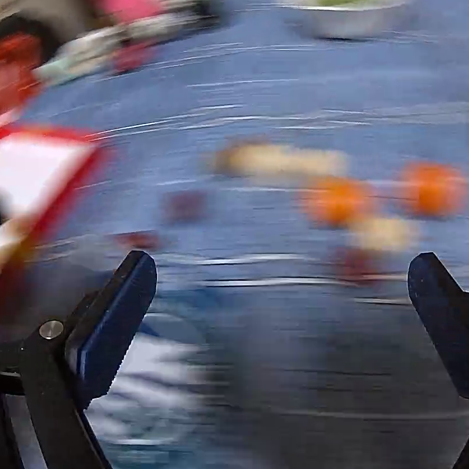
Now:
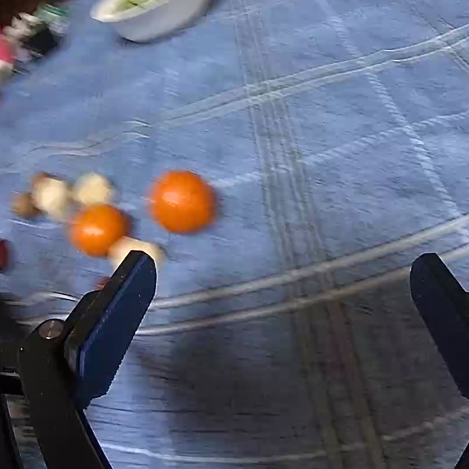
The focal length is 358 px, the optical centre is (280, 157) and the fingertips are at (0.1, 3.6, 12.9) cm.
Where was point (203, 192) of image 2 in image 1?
[456, 186]
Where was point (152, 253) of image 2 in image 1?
[398, 233]
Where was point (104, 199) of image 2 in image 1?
[336, 174]
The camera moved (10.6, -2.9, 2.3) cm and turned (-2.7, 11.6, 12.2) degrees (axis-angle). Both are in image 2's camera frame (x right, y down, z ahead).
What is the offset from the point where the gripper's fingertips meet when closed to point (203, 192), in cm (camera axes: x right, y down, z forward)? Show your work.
Match in image 1: (456, 186)
Lens distortion: too large to triangulate
Depth: about 18.2 cm
Right of the camera = (x - centre x) * depth / focal length = (203 - 280) * 18.2 / 358 = -3.9 cm
Down from the camera = (y - centre y) * depth / focal length = (192 - 157) * 18.2 / 358 = 1.8 cm
From the fingertips = (right, down, depth) - fingertips = (-3.9, 1.8, 18.2) - (0.1, 3.6, 12.9) = (-4.0, -1.8, 5.3) cm
Between the fingers? no
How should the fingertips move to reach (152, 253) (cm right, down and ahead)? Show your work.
Match in image 1: (398, 233)
Lens distortion: too large to triangulate
Depth: about 17.6 cm
Right of the camera: about -6.8 cm
Down from the camera: about 5.1 cm
From the fingertips = (right, down, depth) - fingertips = (-6.8, 5.1, 17.6) - (0.1, 3.6, 12.9) = (-6.9, 1.5, 4.7) cm
Between the fingers? no
